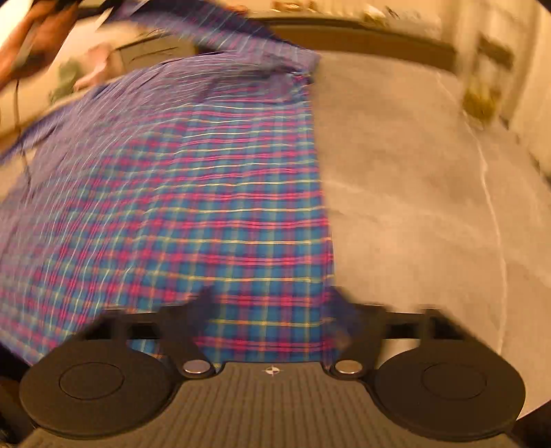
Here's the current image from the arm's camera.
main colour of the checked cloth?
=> Dark blue
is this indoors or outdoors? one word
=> Indoors
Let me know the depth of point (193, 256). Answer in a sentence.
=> Measured from the camera, point (193, 256) is 16.7 cm away.
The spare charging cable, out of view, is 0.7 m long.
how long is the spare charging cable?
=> 0.7 m
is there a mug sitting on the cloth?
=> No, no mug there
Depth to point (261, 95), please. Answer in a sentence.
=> Relative to the camera, point (261, 95) sits at a depth of 30.2 cm.
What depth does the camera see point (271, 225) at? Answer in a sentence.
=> Along the camera's viewing axis, point (271, 225) is 17.8 cm out.
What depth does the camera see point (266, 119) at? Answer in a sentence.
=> From the viewpoint of this photo, point (266, 119) is 26.4 cm away.
